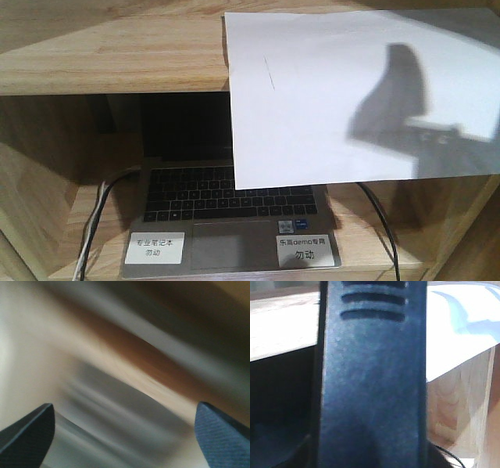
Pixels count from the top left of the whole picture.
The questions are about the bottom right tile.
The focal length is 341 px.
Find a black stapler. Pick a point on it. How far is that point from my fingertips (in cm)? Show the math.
Where the fingertips would meet: pixel (365, 456), depth ≈ 12.0 cm
Black stapler: pixel (370, 359), depth ≈ 9.1 cm
Ahead = object depth − fingertip depth = 9.1 − 12.0 = -2.9 cm
Right of the fingertips ≈ 0.1 cm
Down from the fingertips ≈ -3.3 cm
Straight-line distance = √(ahead² + right² + down²) = √((-2.9)² + 0.1² + (-3.3)²) = 4.4 cm
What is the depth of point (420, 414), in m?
0.091
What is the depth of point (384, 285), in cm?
9.2
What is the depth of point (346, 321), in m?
0.091
